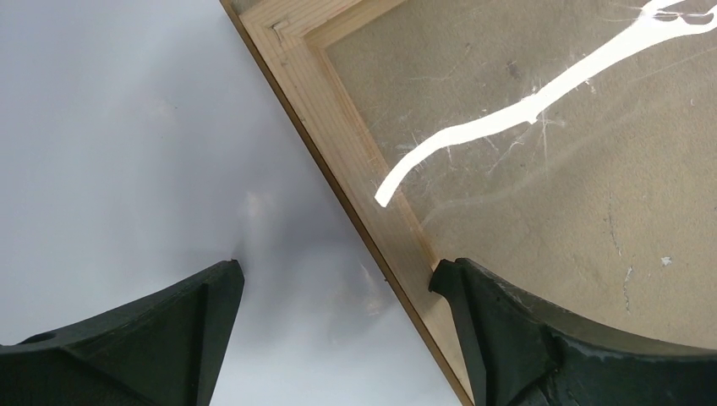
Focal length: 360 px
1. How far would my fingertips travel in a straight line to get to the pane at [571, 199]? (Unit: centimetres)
11.2
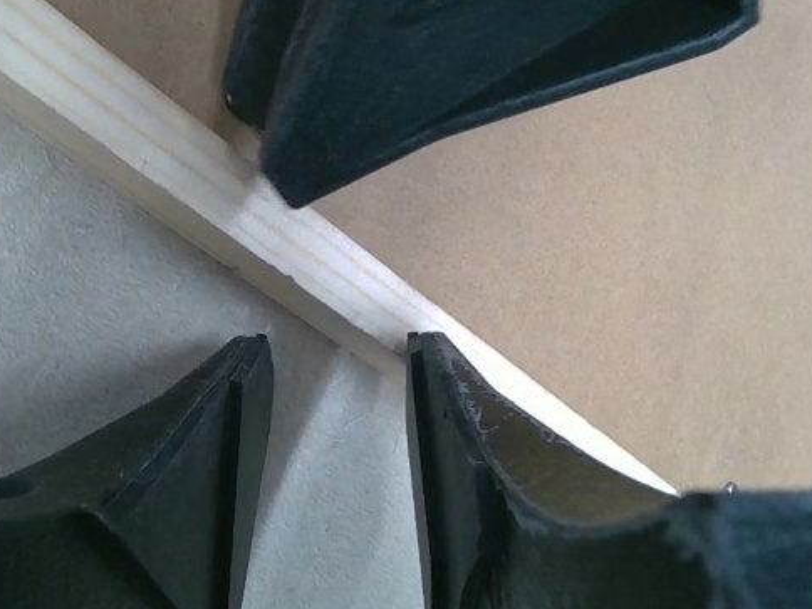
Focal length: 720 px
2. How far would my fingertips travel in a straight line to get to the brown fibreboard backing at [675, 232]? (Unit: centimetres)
13.1
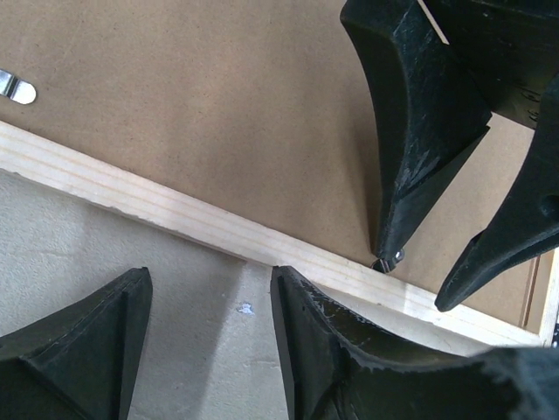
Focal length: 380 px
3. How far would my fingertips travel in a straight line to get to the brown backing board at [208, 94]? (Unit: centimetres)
7.9
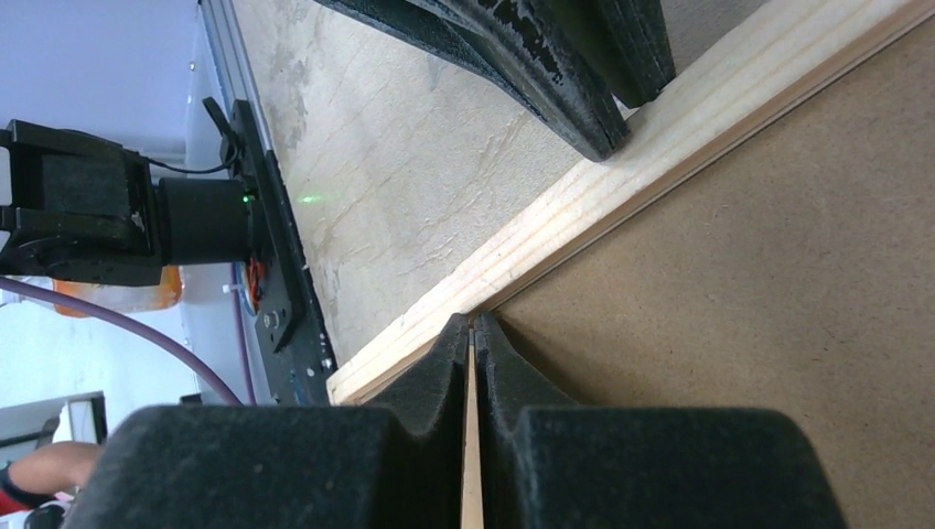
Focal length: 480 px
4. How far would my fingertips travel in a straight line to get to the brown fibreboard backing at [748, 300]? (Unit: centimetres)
8.0
